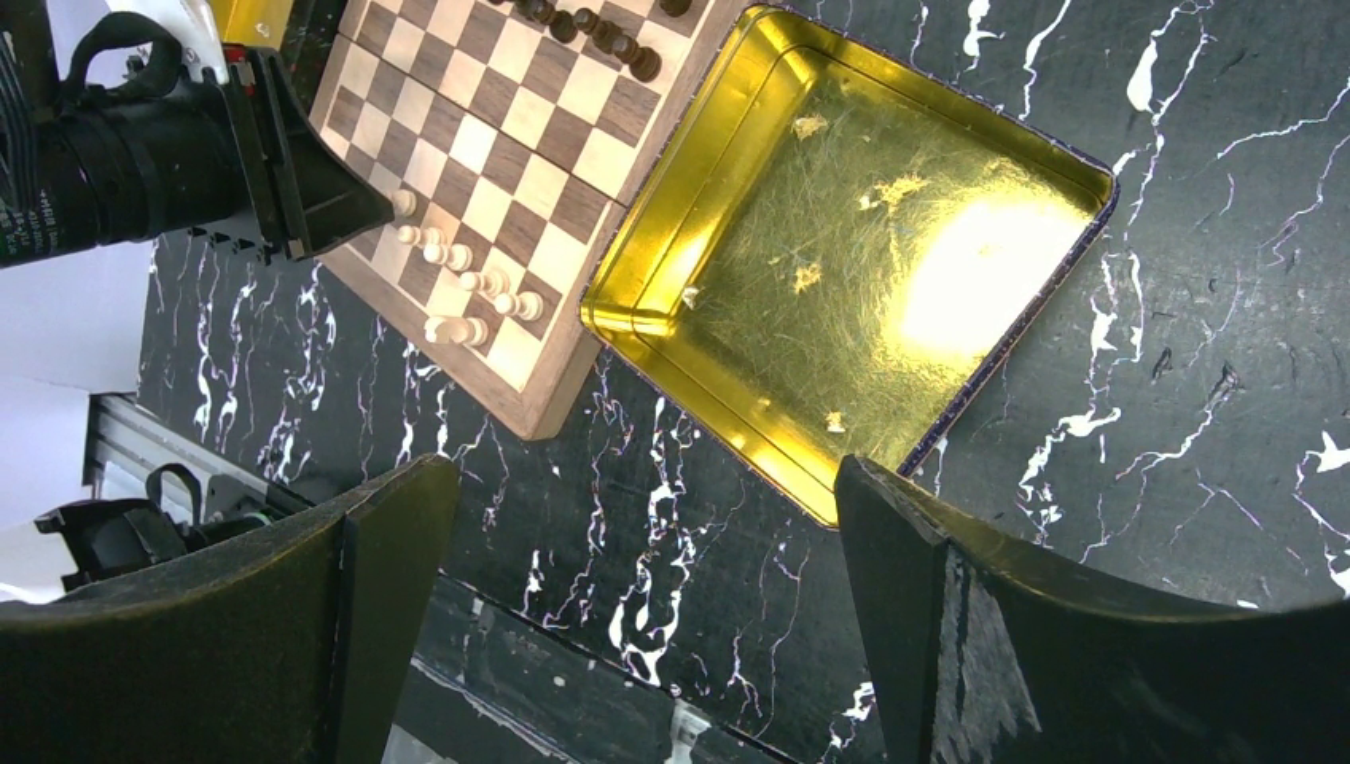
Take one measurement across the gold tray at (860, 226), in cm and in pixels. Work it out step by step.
Physical span ≈ 17.1 cm
Opposite edges: (654, 166), (997, 364)
Span in pixels = √((997 − 654)² + (364 − 166)²) = 396 px
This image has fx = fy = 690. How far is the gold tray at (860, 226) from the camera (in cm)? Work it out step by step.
Distance from the camera = focal length × physical span ÷ span in pixels = 690 × 17.1 ÷ 396 = 29.8 cm
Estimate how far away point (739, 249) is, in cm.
35.3
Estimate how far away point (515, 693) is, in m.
0.436
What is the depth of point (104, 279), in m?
0.664
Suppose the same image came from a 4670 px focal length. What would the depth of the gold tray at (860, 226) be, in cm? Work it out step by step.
Distance from the camera = focal length × physical span ÷ span in pixels = 4670 × 17.1 ÷ 396 = 201.7 cm
